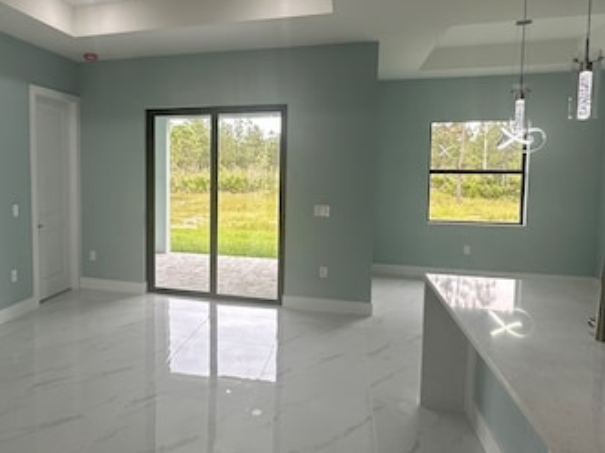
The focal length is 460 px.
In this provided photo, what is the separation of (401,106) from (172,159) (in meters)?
3.27

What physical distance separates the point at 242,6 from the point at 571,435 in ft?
11.7

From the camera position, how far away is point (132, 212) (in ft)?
16.3

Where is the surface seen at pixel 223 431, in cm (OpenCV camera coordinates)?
(-46, 115, 262)

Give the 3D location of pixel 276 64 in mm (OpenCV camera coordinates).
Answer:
(-289, -1652, 4660)

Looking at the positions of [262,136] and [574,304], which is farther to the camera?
[262,136]

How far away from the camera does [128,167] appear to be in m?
4.91

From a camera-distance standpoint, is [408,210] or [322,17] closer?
[322,17]

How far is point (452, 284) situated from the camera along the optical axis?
276 cm

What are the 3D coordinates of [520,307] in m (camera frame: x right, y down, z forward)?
(0.93, 0.35, 2.38)

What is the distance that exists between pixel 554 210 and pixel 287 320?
4045 mm

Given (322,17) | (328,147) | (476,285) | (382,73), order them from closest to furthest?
(476,285) → (322,17) → (328,147) → (382,73)

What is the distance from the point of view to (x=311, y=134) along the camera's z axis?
15.5 ft

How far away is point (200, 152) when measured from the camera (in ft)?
16.3

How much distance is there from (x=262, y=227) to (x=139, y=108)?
1.90 meters

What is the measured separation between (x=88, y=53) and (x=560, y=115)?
572cm

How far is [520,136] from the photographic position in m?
3.62

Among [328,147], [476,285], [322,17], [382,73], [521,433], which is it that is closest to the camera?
[521,433]

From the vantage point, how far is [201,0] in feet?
12.4

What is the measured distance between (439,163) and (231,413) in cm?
489

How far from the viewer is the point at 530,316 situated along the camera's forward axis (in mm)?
2252

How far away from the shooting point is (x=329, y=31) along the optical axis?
4154mm

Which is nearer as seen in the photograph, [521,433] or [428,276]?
[521,433]
